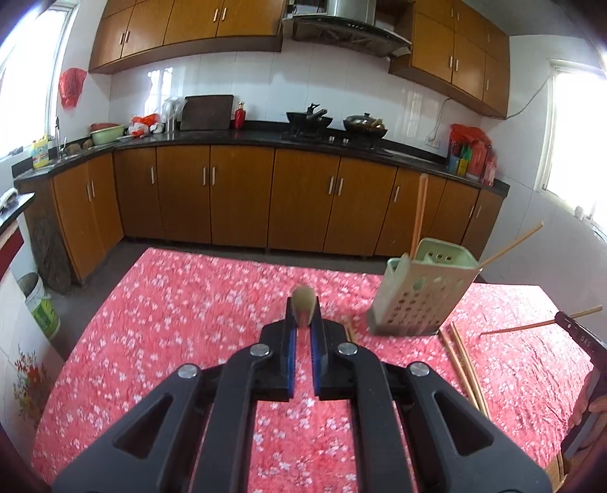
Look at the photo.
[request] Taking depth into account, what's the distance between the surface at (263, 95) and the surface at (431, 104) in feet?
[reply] 4.7 ft
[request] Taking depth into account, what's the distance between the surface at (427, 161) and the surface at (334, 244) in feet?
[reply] 3.7 ft
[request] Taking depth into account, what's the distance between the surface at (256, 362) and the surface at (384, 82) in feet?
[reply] 6.8 ft
